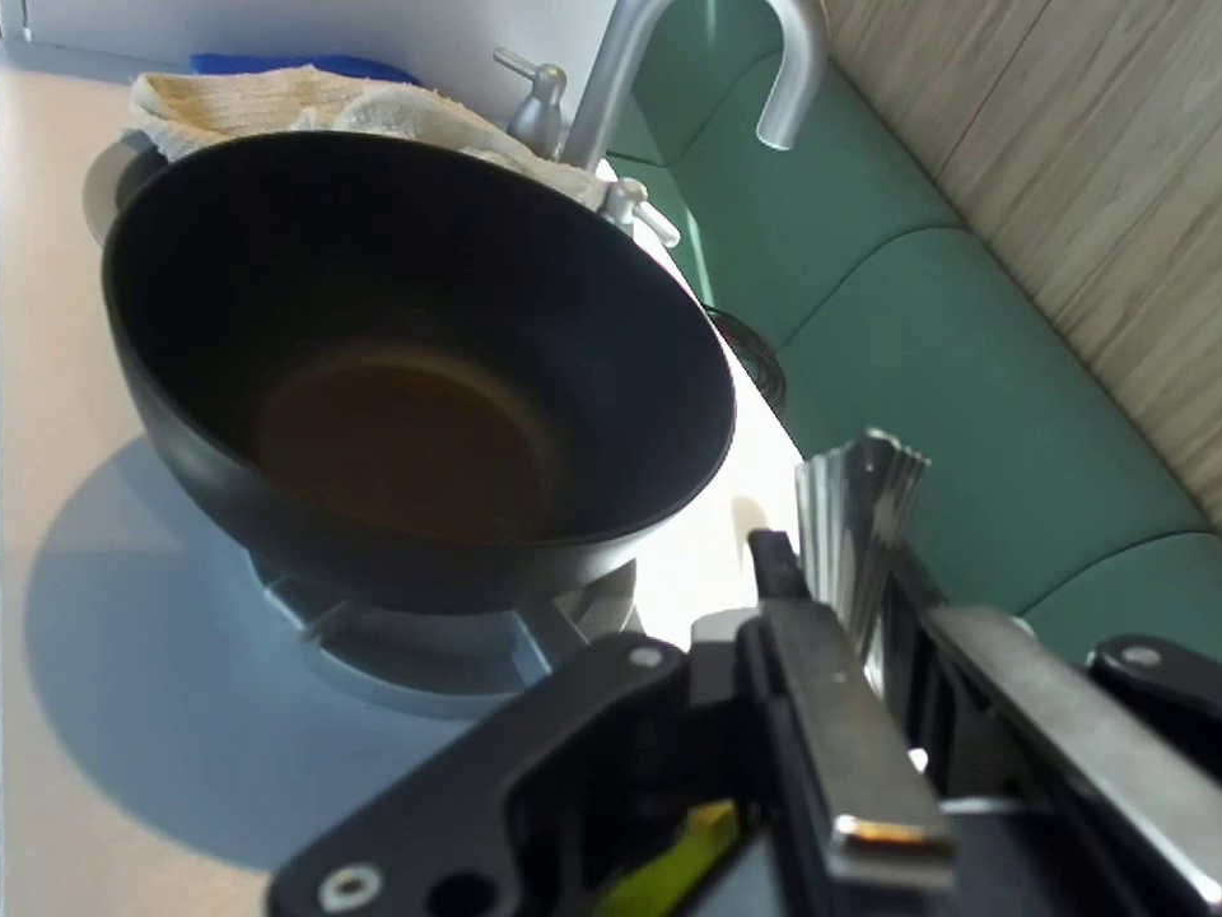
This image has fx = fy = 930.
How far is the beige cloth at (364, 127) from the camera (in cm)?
38.9
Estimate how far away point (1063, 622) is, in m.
1.34
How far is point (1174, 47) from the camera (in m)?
1.45
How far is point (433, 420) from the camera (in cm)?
30.9
